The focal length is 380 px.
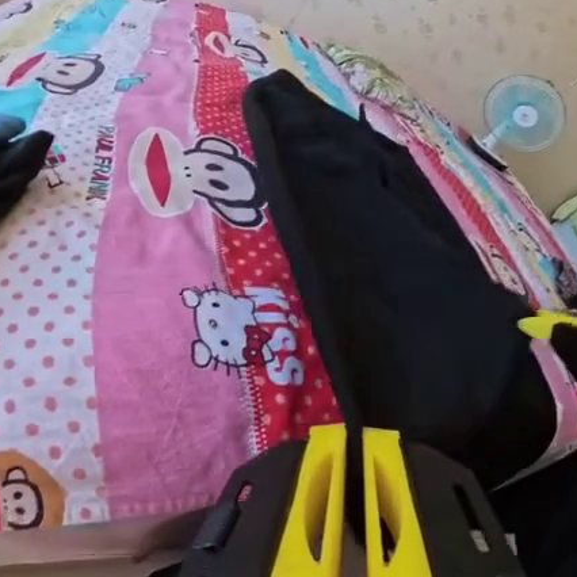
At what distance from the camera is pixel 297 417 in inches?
14.38

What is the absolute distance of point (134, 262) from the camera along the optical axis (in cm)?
41.0

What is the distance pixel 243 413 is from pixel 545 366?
2.270ft

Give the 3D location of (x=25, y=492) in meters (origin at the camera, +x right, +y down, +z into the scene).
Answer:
(-0.217, 0.134, 0.239)

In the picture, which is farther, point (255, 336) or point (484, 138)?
point (484, 138)

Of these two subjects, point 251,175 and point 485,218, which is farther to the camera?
point 485,218

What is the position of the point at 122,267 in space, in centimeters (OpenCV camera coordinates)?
(-17.1, -3.1, 39.7)

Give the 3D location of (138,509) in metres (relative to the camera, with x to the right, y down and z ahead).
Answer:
(-0.138, 0.175, 0.281)

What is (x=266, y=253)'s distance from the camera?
0.508 metres

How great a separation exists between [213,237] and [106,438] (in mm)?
278

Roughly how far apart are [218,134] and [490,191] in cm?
128.5

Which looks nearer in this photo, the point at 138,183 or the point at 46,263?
the point at 46,263

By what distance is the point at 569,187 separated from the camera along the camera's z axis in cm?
256.6

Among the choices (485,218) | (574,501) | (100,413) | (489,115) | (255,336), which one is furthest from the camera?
(489,115)

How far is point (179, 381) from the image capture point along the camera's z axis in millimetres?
334

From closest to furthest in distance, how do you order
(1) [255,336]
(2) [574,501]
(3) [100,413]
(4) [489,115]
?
(3) [100,413], (1) [255,336], (2) [574,501], (4) [489,115]

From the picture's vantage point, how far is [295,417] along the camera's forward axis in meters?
0.364

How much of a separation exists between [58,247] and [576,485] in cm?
99.9

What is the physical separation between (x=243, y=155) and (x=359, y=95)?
109.3cm

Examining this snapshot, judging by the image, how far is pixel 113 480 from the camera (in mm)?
274

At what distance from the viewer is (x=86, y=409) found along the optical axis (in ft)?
0.930

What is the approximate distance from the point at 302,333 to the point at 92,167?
1.255ft

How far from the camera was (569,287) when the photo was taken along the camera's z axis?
3.986 feet
